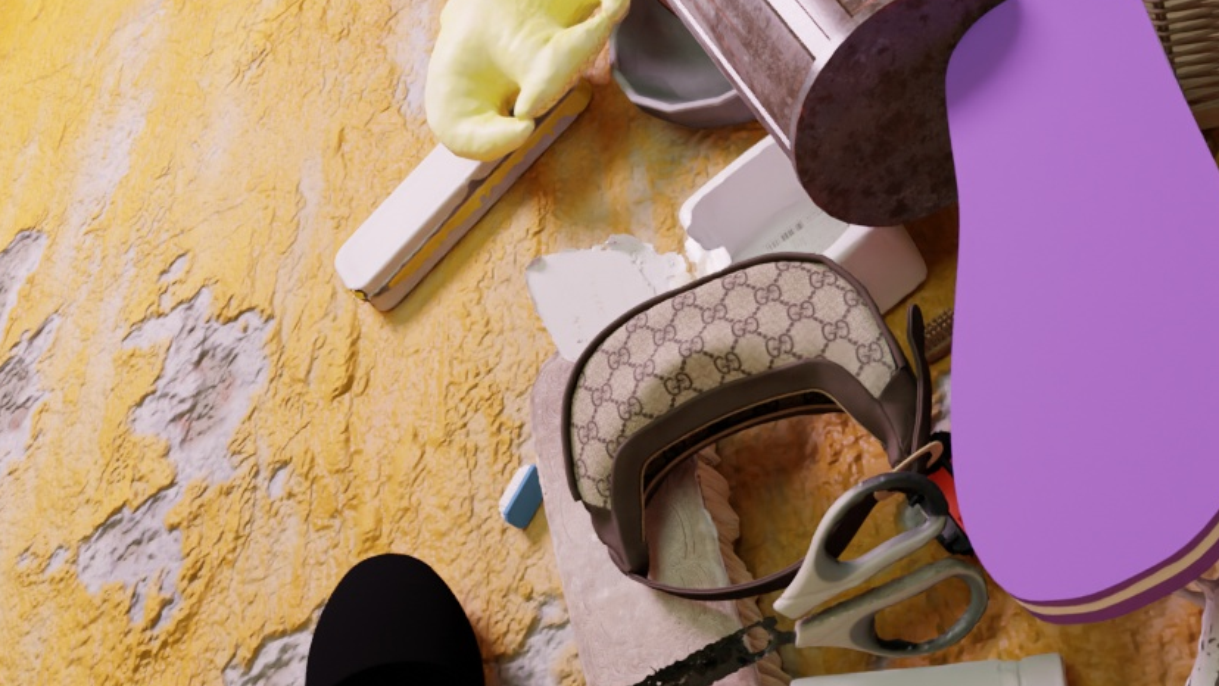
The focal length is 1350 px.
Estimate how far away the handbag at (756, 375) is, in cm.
57.9
